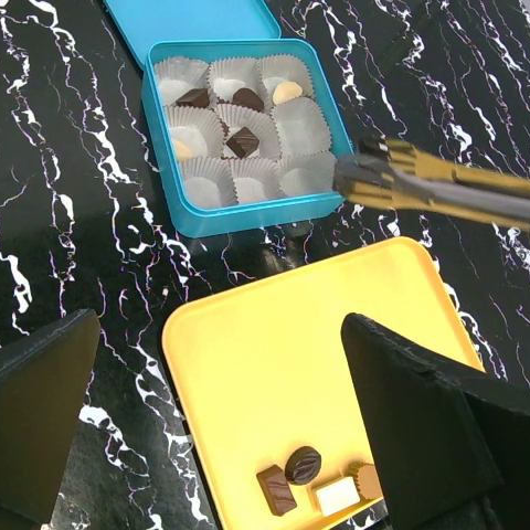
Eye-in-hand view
Taking the teal tin seen at column 205, row 30 as the fixed target, in which direction, right or left, must the chocolate seen at column 304, row 466 travel within the frame?
left
I need the image direction: is the teal tin seen at column 205, row 30 up or down from the chocolate seen at column 304, row 466 in this shot?
up
Quick check: is the chocolate seen at column 304, row 466 too wide for fingers that open to 2 inches? Reply YES or NO.
NO
